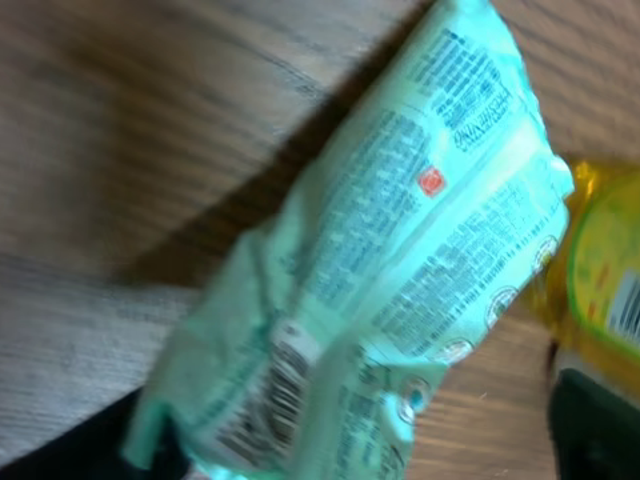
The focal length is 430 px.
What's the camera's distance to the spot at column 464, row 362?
Roughly 0.155 m

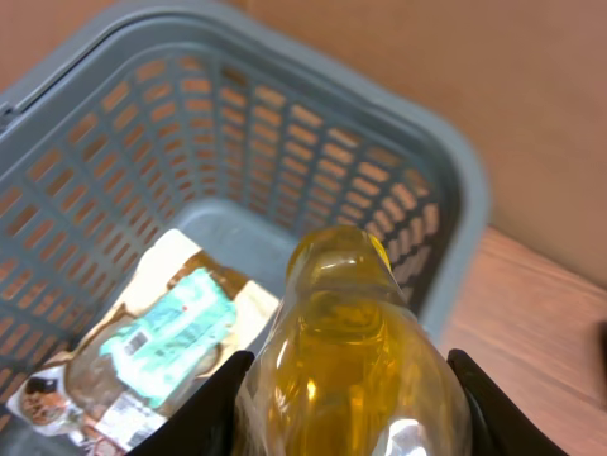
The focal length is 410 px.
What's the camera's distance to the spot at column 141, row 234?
Roughly 0.450 m

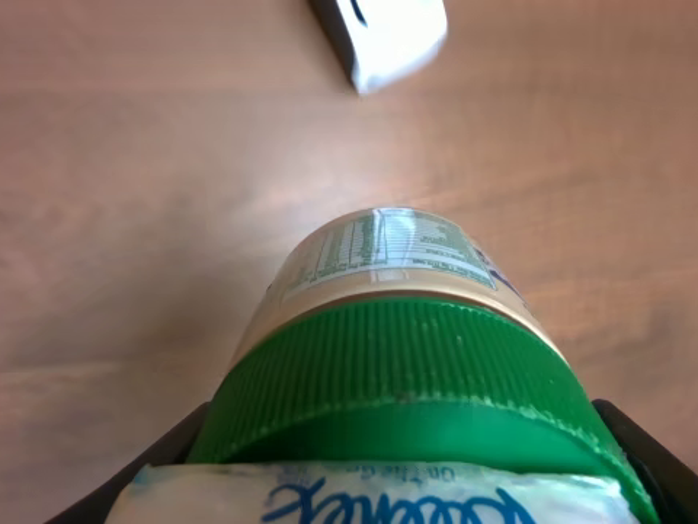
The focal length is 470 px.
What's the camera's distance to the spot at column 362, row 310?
Roughly 0.077 m

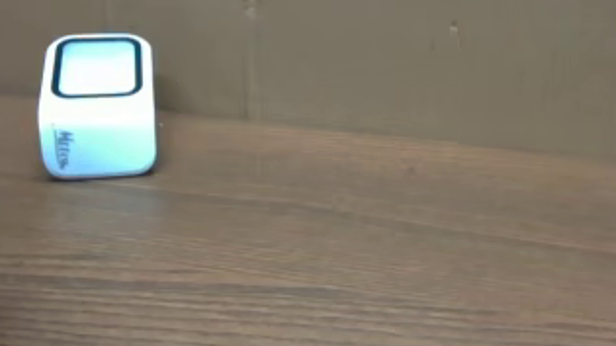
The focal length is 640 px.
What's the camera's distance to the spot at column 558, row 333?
Roughly 0.380 m

